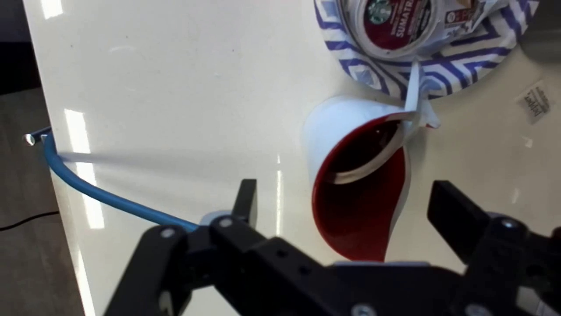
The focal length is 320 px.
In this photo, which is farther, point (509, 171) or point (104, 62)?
point (509, 171)

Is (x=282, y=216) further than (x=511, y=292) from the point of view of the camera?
Yes

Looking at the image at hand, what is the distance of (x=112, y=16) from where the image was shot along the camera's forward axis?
0.23 m

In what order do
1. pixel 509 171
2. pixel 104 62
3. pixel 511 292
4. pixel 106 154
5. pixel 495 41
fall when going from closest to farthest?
pixel 511 292, pixel 495 41, pixel 104 62, pixel 106 154, pixel 509 171

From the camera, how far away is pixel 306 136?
24.5cm

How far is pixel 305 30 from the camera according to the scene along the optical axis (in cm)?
24.2

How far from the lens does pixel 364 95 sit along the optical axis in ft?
0.86

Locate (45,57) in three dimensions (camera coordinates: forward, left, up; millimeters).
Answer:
(234, 173, 74)

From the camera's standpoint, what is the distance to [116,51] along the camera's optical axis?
0.773 ft

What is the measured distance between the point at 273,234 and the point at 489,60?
21.7 cm

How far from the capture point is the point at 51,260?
1.22 m

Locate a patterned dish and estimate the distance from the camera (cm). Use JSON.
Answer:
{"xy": [372, 72], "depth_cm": 21.9}

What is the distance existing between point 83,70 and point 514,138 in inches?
14.27

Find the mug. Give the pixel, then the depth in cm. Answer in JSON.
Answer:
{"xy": [360, 215], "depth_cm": 21.1}

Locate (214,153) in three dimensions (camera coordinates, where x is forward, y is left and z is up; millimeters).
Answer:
(268, 57, 4)

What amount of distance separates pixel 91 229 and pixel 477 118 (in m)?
0.35

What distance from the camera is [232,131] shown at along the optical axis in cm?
26.3

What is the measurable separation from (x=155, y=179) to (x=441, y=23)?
24.3 cm

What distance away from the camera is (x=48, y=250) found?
120.6 centimetres
